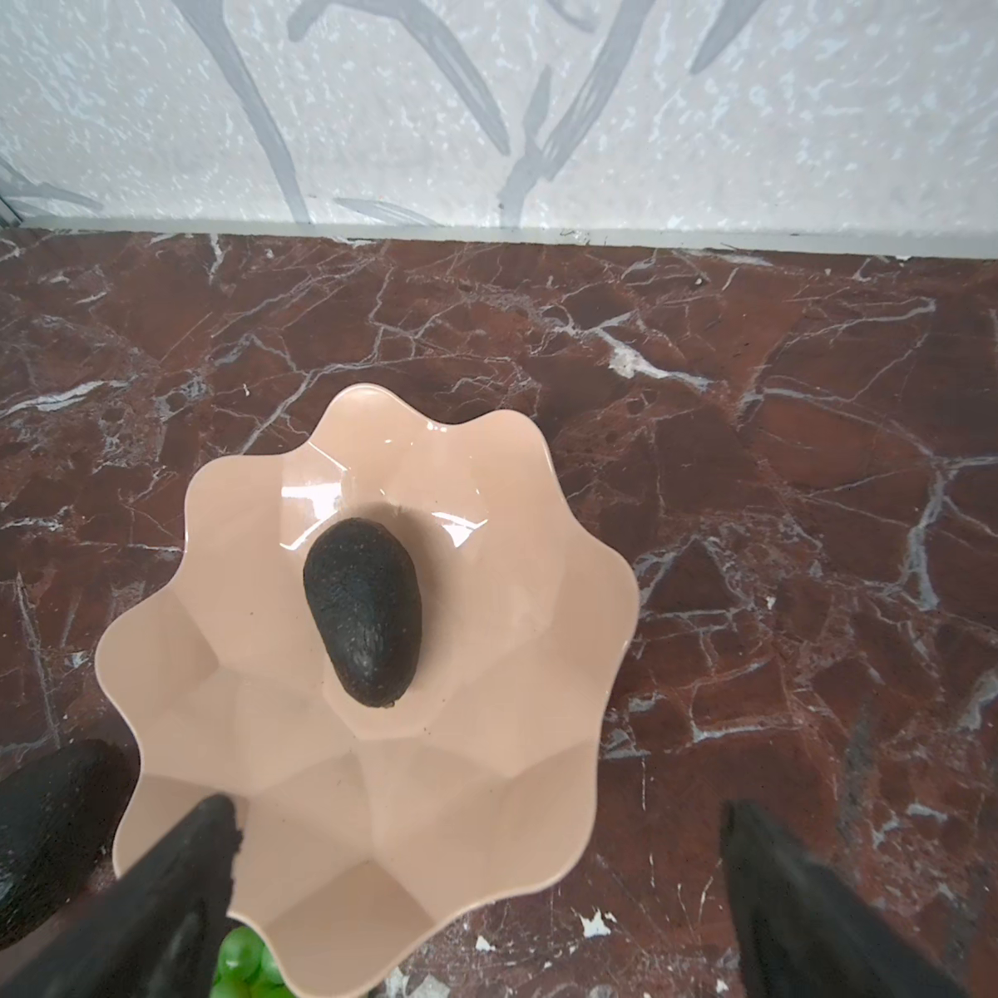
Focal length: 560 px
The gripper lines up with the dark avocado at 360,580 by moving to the left.
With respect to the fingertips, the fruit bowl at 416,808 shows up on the left side of the frame.
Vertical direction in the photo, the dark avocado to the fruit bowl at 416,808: down.
